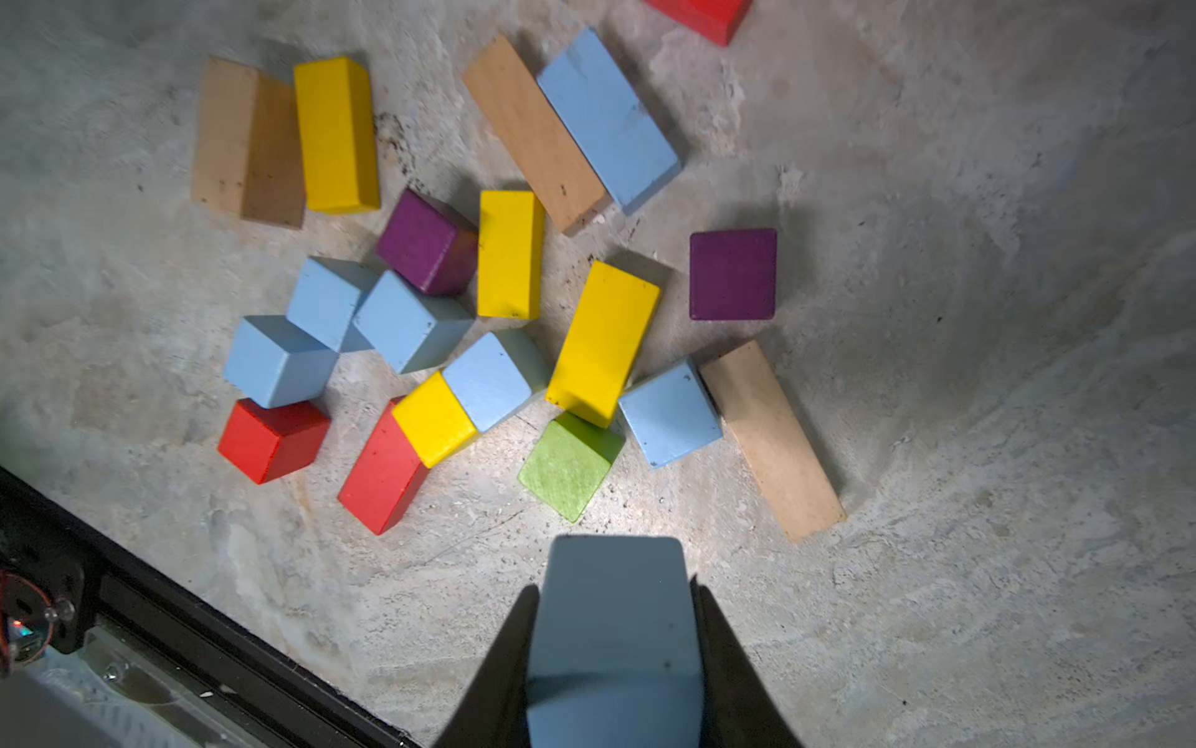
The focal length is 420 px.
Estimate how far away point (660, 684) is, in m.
0.07
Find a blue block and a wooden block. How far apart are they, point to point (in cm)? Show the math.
Blue block: pixel (625, 146), depth ≈ 16.4 cm
Wooden block: pixel (741, 380), depth ≈ 16.5 cm
Offset in the image plane ≈ 9.6 cm
Depth offset = 16.5 − 16.4 = 0.1 cm
Total distance = √(offset in the image plane² + depth offset²) = √(9.6² + 0.1²) = 9.6 cm
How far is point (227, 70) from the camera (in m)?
0.18
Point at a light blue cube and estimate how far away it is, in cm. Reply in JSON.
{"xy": [280, 364], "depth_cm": 19.1}
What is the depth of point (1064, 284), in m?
0.15
